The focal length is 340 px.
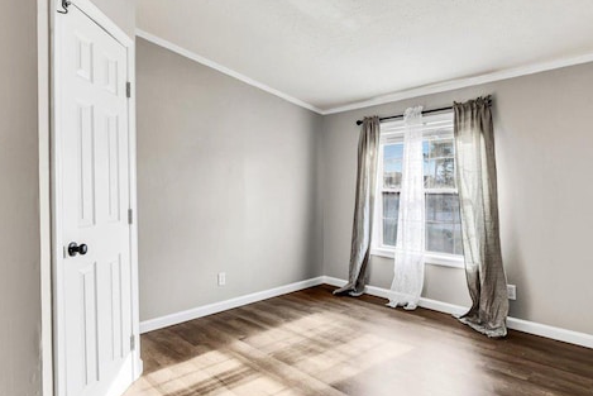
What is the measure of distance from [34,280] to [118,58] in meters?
1.41

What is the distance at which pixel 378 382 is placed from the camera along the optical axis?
240cm

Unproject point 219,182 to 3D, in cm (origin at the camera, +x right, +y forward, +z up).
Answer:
(-83, 369, 17)

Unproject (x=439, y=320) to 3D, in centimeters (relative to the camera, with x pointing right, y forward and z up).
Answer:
(143, 354, -122)

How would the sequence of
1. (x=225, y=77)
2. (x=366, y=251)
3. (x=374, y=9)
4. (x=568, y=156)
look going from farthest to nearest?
(x=366, y=251)
(x=225, y=77)
(x=568, y=156)
(x=374, y=9)

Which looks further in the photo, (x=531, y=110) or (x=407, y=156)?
(x=407, y=156)

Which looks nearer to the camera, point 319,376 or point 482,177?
point 319,376

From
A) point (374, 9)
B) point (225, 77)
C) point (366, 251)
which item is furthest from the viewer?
point (366, 251)

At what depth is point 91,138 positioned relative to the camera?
1846mm

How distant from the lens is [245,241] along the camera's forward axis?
399 centimetres

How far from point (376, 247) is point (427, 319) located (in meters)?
1.10

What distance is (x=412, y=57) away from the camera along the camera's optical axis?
3117 mm

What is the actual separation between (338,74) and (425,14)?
4.23 feet

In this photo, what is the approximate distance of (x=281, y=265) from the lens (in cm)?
441

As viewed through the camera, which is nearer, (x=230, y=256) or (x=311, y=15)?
(x=311, y=15)

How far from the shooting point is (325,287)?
4735mm

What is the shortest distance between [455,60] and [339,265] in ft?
9.42

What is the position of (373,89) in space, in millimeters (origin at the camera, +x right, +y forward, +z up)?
(900, 4009, 1280)

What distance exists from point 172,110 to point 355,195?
2.45 m

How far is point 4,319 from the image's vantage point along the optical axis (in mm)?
1367

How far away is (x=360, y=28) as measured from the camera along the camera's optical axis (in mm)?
2667

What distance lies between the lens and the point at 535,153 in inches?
125

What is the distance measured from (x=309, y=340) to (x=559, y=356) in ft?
6.48
